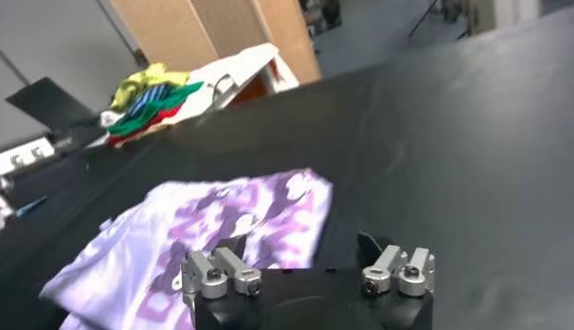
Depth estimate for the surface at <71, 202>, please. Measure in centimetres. 63.1 centimetres.
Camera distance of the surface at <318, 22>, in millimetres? 4771 millimetres.
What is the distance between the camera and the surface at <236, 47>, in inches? 88.4 inches.
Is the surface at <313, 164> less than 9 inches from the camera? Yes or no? No.
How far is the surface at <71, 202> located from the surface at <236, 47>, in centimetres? 187.8 centimetres.
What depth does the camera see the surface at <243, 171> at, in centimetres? 41.5 centimetres.
